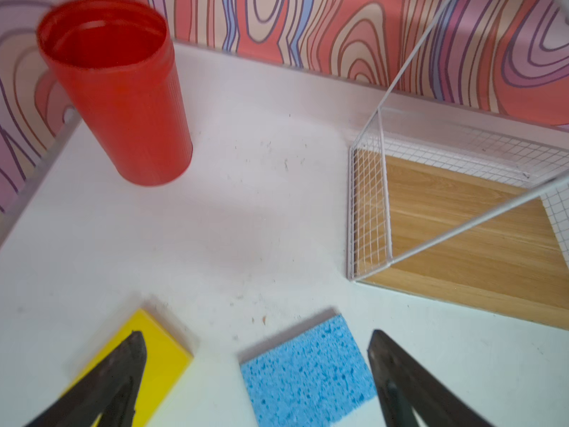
[request] State the distance between the gripper fingertips and the yellow sponge at column 170, row 359. Use cm.
[reply] 16.8
[request] How big is the sideways gap from the hand to the light blue sponge at column 309, row 380, and which way? Use cm. Positive means right.
[reply] +5.5
[request] What distance along the pointing axis separates the jaws from the light blue sponge at column 309, row 380? Use cm.
[reply] 8.1
